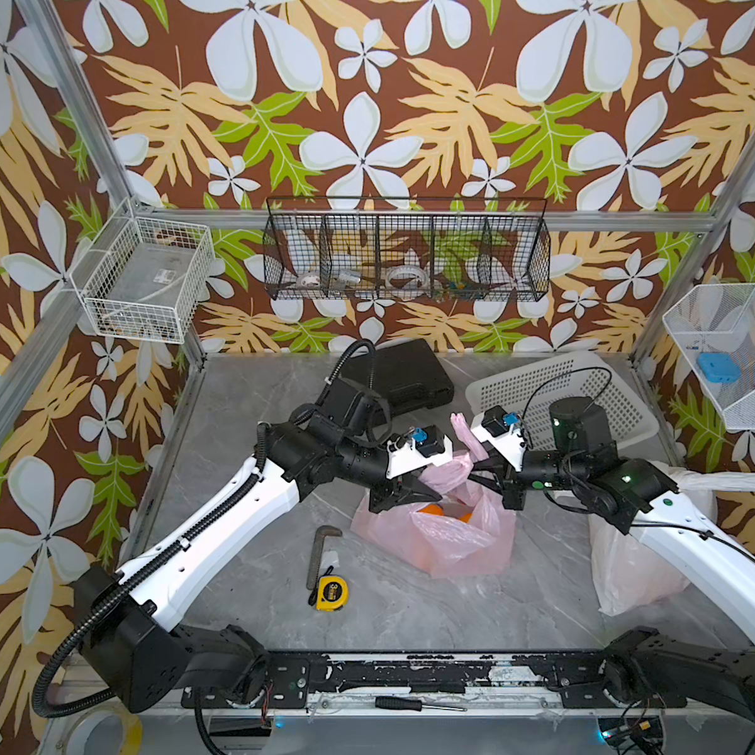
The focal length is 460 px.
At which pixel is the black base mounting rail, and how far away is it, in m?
(469, 679), 0.768 m
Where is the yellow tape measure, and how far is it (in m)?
(330, 592), 0.826 m
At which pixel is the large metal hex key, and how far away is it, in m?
(321, 532), 0.919 m
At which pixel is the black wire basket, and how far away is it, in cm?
(325, 248), 98.1 cm
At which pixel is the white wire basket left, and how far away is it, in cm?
(144, 280), 86.4 cm
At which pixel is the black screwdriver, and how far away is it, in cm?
(389, 703), 72.8 cm
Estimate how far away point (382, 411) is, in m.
1.05
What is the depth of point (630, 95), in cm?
79.0
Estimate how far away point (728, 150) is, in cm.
86.2
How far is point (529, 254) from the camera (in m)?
0.99
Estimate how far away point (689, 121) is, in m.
0.82
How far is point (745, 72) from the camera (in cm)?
76.5
